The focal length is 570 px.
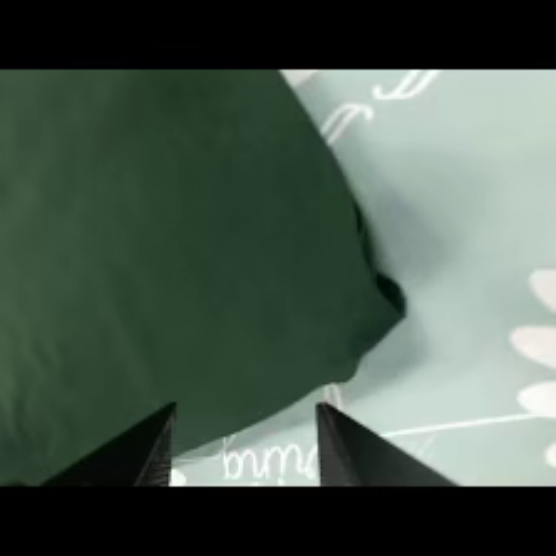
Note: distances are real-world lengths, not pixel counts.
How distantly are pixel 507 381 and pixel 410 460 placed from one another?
0.068 m

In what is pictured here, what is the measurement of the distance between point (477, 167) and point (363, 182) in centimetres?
3.8

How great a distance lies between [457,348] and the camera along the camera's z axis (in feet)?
0.657

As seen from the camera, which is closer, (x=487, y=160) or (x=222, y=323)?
(x=487, y=160)

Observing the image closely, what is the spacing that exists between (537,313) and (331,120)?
9.4 centimetres

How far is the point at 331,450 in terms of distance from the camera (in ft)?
0.573

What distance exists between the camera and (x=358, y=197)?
0.203 m

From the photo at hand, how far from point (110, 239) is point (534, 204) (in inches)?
7.47

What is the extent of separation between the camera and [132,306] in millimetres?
291

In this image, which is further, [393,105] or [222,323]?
[222,323]

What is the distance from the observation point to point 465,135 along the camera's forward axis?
0.575ft

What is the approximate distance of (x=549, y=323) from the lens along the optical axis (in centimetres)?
17.9

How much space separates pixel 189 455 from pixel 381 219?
18.3cm

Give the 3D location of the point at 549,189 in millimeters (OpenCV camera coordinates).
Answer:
(90, -35, 166)

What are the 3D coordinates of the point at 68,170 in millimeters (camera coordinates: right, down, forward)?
(-86, -69, 284)

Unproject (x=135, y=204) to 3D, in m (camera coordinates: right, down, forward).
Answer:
(-0.049, -0.048, 0.264)

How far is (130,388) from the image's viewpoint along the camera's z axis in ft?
1.050

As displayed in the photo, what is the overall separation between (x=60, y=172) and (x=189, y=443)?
0.517 feet

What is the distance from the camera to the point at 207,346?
0.270 m

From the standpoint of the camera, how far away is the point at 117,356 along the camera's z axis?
31.5 cm
